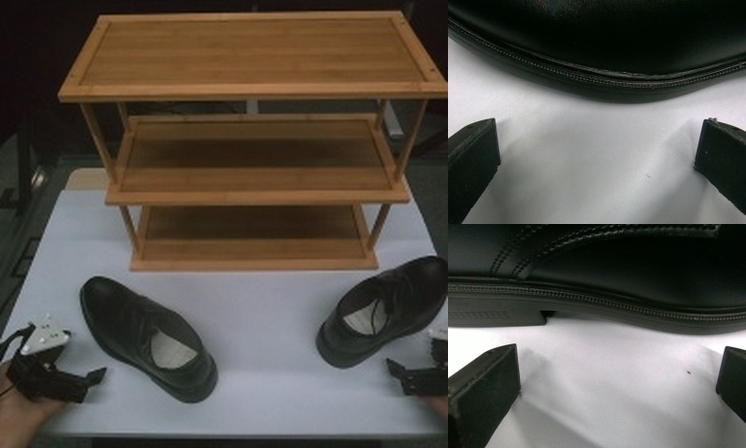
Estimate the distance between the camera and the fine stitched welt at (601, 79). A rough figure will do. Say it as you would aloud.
Ten centimetres
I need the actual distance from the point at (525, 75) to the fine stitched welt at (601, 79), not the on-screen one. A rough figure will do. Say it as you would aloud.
Four centimetres
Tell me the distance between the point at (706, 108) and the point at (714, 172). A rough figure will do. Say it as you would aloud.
Five centimetres
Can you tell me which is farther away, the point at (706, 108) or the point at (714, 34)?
The point at (706, 108)
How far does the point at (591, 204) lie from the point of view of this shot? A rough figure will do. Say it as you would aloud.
Ten centimetres
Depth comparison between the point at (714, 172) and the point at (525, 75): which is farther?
The point at (525, 75)
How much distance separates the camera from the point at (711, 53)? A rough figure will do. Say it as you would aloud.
Eleven centimetres
